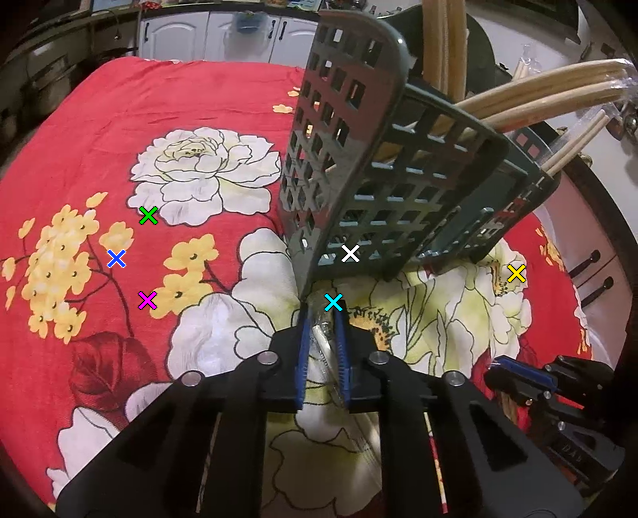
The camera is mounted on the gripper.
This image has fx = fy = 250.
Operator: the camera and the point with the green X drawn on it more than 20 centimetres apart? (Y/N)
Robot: N
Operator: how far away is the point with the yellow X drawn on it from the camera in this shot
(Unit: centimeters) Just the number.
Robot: 19.3
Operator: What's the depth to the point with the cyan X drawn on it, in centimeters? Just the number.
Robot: 12.3
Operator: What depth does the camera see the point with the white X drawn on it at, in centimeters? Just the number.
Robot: 11.3
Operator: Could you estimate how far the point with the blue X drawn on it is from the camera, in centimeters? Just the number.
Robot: 9.9
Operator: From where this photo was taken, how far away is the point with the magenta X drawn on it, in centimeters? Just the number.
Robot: 9.5
